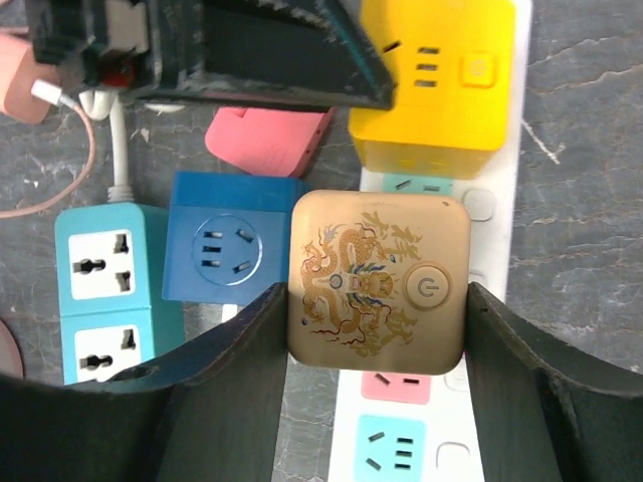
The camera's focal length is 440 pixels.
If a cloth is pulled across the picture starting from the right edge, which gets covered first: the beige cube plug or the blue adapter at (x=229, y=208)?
the beige cube plug
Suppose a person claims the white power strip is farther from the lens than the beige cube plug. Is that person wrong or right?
right
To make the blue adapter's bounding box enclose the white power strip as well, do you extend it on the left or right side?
right
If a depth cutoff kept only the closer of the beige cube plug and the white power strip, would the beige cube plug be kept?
yes
